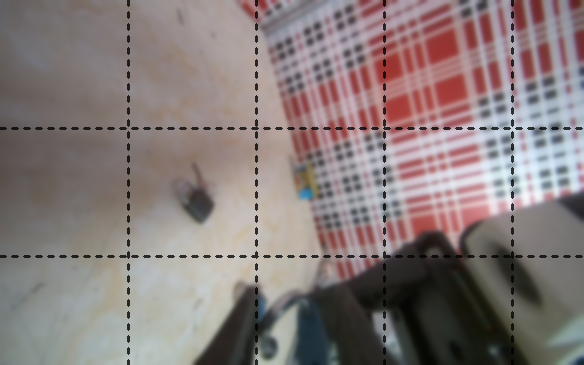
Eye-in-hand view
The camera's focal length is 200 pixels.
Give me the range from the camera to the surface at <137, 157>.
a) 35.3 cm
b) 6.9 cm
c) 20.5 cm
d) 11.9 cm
c) 20.5 cm
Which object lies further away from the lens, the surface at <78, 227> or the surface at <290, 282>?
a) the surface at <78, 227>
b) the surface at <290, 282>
b) the surface at <290, 282>
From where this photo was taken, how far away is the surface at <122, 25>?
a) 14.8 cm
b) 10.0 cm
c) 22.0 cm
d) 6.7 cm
c) 22.0 cm
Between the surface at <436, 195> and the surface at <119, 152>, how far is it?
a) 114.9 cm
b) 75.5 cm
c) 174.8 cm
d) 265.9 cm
b) 75.5 cm
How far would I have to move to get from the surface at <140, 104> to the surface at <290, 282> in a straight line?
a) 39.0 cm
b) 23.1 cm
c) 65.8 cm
a) 39.0 cm
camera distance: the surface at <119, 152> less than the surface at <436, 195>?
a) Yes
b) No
a) Yes
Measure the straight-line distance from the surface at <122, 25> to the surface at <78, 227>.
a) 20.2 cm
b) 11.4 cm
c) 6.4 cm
a) 20.2 cm
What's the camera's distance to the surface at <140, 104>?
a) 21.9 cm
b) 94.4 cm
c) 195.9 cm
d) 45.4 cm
a) 21.9 cm
